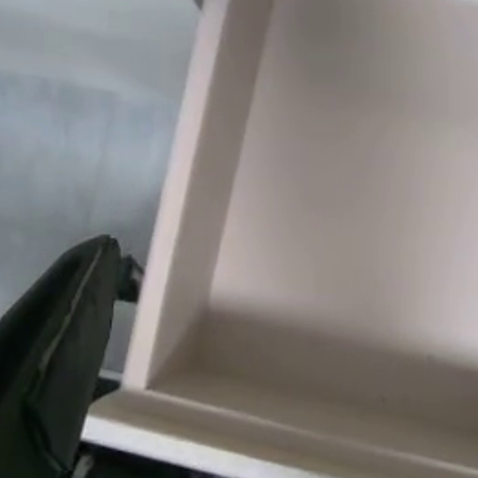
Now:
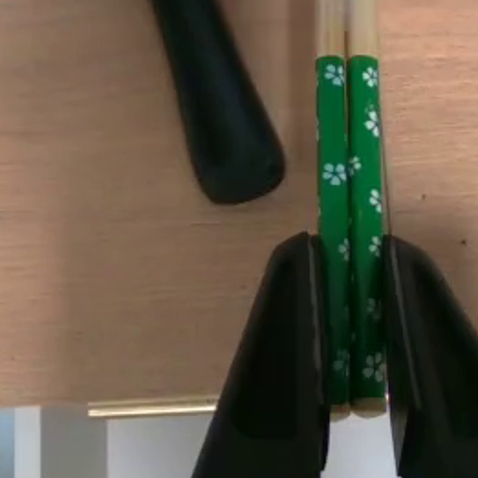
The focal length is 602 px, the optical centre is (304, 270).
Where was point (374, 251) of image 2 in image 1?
out of view
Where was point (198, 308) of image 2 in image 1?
out of view
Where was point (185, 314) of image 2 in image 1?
out of view
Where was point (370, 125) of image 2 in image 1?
out of view
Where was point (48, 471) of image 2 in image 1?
[215, 89]
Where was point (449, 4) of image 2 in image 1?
out of view
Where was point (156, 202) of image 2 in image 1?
out of view
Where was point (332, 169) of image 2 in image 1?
out of view
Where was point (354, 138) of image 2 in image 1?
out of view
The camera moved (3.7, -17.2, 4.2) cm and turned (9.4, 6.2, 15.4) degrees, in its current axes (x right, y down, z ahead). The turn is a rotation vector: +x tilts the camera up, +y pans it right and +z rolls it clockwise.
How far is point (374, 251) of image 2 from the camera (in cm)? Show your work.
Same point in image 1: out of view, so can't triangulate
Depth by eye ≈ 12.5 cm
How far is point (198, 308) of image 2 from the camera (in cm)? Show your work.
Same point in image 1: out of view, so can't triangulate
Depth by eye ≈ 16.9 cm
